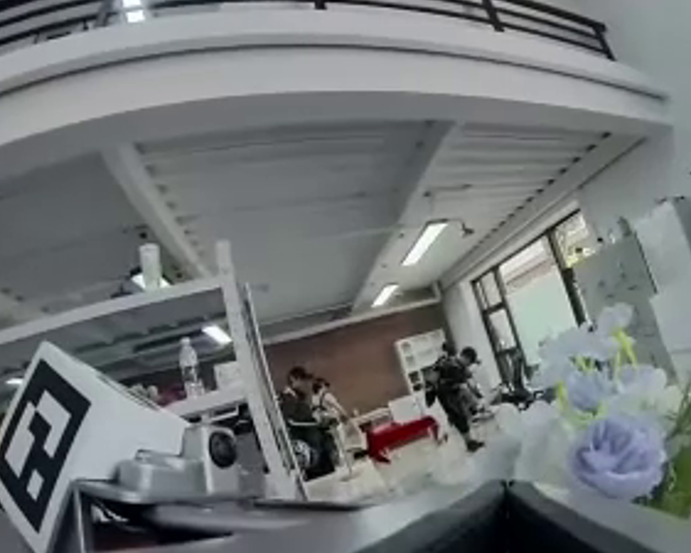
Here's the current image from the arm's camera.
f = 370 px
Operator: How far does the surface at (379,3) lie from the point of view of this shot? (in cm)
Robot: 238.6cm
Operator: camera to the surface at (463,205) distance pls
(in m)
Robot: 4.084m
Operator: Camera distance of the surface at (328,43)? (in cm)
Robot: 190.8cm
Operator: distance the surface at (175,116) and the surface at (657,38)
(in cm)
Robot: 368.2cm
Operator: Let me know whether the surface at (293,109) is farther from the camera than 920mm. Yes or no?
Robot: yes
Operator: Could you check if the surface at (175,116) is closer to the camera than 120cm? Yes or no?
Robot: no
